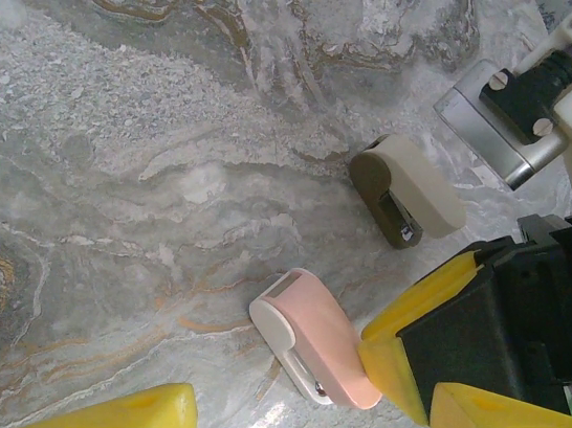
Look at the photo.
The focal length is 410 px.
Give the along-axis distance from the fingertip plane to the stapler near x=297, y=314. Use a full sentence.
To be level with the stapler near x=297, y=314, the gripper must still advance 3 inches.
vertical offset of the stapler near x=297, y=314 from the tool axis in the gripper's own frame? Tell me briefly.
You'd move 1 inch down.
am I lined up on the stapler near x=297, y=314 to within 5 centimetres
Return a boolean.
true
